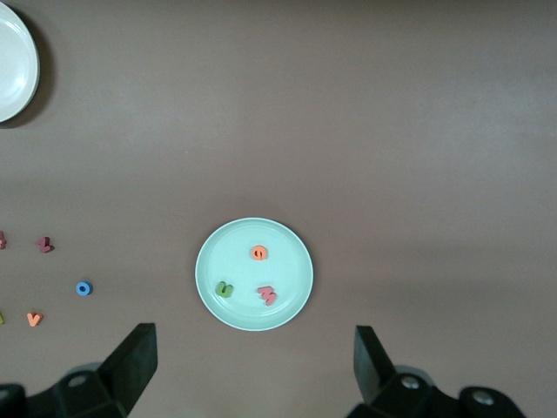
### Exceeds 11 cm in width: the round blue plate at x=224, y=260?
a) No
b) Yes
b)

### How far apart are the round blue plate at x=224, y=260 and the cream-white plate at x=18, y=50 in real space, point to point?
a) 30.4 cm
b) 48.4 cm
b)

